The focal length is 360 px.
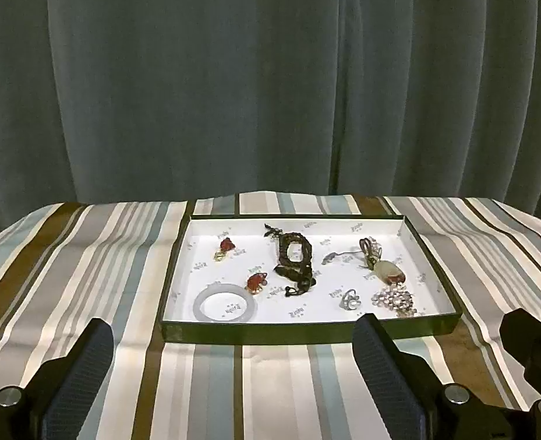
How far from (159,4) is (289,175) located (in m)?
0.507

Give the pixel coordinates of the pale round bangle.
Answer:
(225, 303)

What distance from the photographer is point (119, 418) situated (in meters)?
0.263

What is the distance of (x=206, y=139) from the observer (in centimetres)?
81.1

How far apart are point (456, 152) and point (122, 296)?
0.931 metres

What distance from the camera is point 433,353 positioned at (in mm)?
340

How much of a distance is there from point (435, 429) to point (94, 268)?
470mm

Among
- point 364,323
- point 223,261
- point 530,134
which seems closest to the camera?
point 364,323

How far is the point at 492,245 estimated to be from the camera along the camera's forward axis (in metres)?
0.518

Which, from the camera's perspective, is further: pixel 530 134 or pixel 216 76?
pixel 530 134

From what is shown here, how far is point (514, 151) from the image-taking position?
0.923m

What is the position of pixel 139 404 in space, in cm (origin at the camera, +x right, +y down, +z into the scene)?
(-11.7, 17.0, 28.1)

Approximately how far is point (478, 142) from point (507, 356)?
806 millimetres

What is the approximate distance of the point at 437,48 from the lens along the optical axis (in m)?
0.782

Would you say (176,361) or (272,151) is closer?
(176,361)

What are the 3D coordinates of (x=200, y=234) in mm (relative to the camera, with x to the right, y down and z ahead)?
(-103, 21, 519)

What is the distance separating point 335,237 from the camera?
527 mm

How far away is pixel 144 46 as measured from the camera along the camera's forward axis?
0.680 meters
